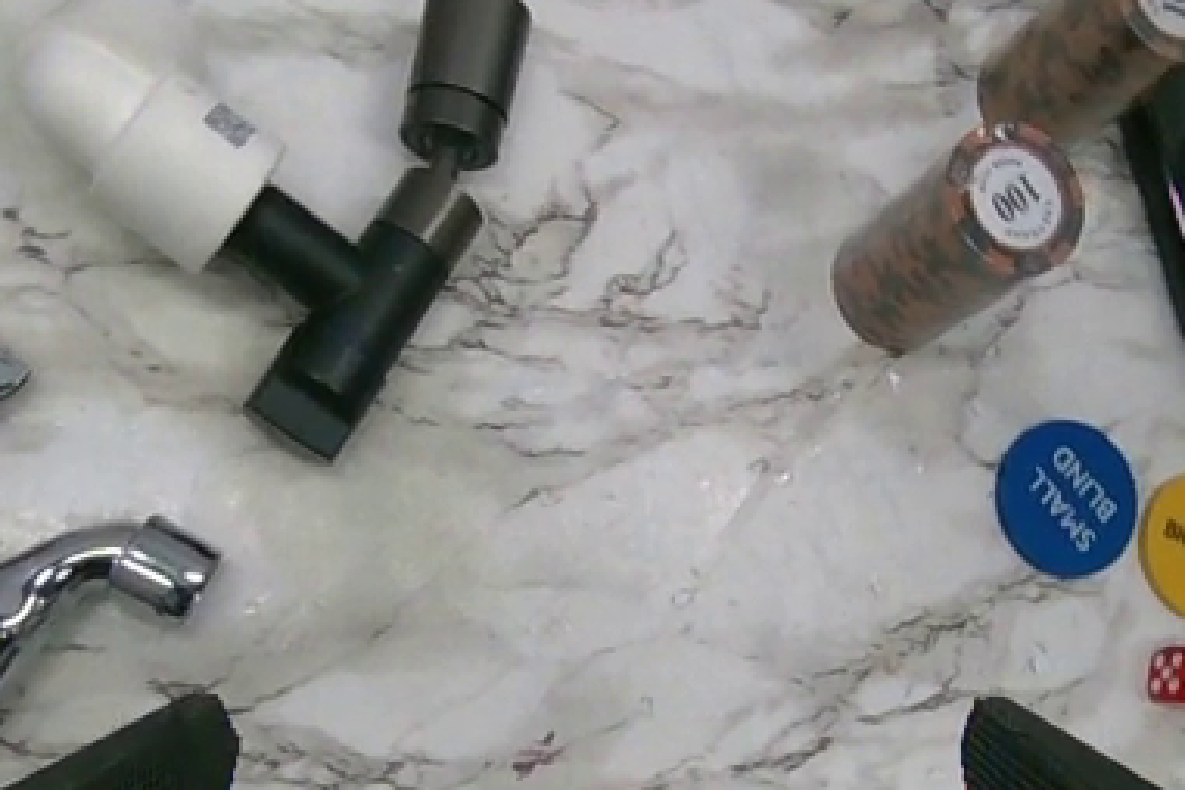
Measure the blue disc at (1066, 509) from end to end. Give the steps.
Actual span ≈ 4.8 cm
Endpoints: (1066, 421), (1066, 576)
Apparent span = 576 − 421 = 155 px
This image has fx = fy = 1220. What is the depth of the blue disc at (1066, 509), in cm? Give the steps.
Depth = focal length × actual span / apparent span = 1220 × 4.8 / 155 = 37.8 cm
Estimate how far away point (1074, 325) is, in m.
0.382
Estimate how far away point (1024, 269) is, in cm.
30.0
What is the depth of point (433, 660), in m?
0.313
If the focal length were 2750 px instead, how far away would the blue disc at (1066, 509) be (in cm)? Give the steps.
Depth = focal length × actual span / apparent span = 2750 × 4.8 / 155 = 85.2 cm
